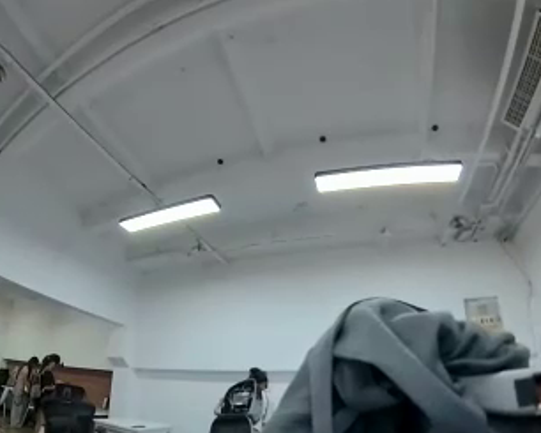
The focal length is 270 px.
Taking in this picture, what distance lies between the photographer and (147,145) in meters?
2.755

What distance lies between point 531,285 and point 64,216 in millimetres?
5814

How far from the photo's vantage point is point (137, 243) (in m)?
4.049

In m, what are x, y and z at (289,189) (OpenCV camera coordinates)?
(0.199, -0.291, 3.000)

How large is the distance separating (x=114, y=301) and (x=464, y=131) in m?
4.758

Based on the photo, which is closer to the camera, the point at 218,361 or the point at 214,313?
the point at 218,361

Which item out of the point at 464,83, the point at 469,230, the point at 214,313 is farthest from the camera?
the point at 214,313

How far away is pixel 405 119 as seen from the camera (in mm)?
2268

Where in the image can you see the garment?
(400, 375)

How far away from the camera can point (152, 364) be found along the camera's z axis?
3.258m

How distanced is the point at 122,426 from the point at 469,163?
4271mm

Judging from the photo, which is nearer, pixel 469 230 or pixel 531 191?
pixel 531 191

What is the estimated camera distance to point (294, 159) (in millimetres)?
2667

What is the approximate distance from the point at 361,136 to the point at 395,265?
5.113 ft

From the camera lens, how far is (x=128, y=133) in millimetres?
2633

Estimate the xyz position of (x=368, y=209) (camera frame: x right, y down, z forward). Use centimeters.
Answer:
(113.7, -11.9, 306.9)

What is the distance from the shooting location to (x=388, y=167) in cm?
197.4

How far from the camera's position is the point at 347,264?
3.186 meters
